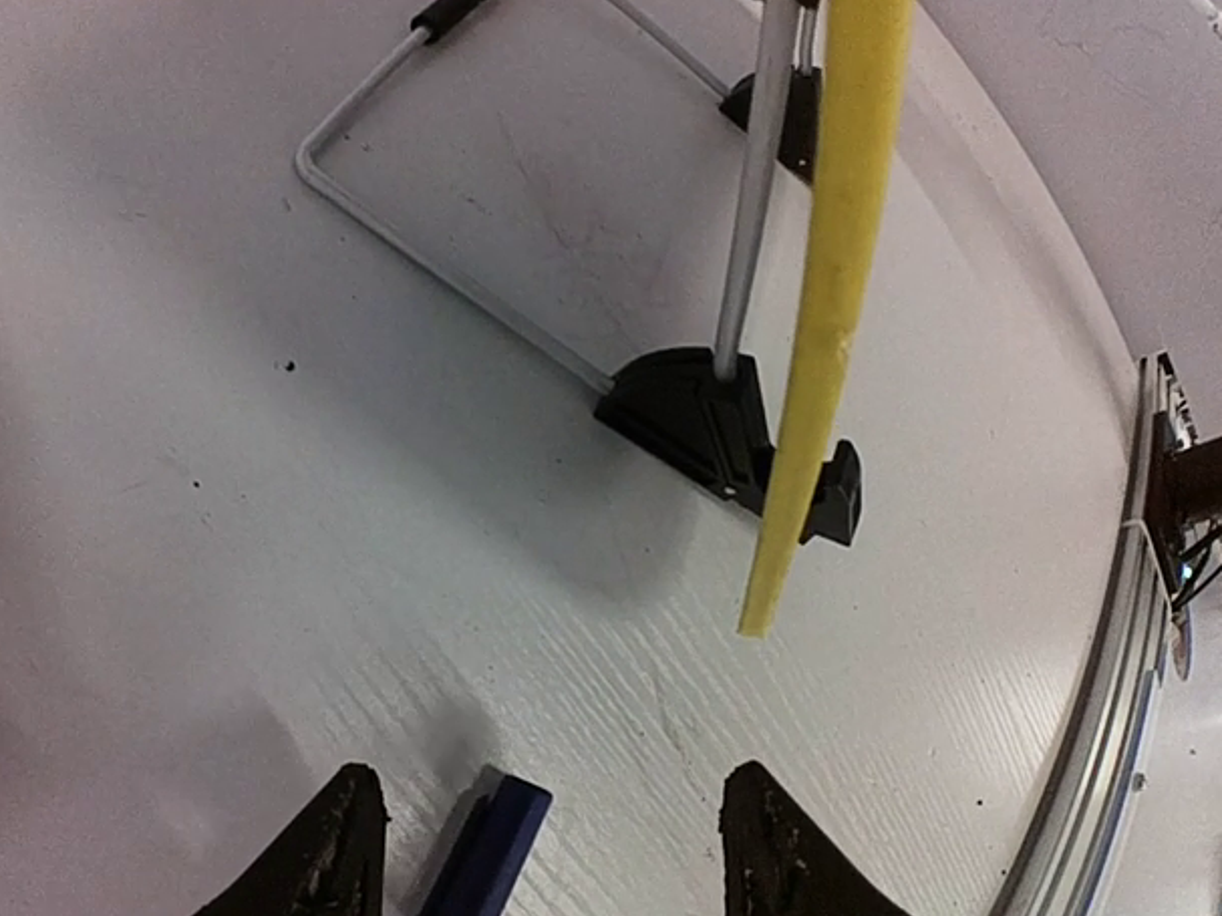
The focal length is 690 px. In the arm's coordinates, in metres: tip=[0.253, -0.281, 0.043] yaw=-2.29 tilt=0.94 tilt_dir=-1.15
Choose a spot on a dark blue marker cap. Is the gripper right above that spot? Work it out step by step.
Dark blue marker cap: pixel (482, 858)
Going straight down, the gripper lands at: (459, 767)
Gap right in the picture ≈ 0.002 m
Gap up in the picture ≈ -0.017 m
Picture right, in the arm's axes = (cos(yaw), sin(yaw)) = (cos(-2.29), sin(-2.29)) = (-0.659, -0.752)
Picture up, in the arm's axes = (-sin(yaw), cos(yaw)) = (0.752, -0.659)
Move = gap right × picture right + gap up × picture up = 0.002 × (-0.659, -0.752) + (-0.017) × (0.752, -0.659) = (-0.014, 0.010) m
Goal = tip + move = (0.253, -0.281) + (-0.014, 0.010) = (0.239, -0.271) m
Length of the move = √((-0.014)² + 0.010²) = 0.017 m
Lined up (within 0.02 m)? 0.017 < 0.02, so yes
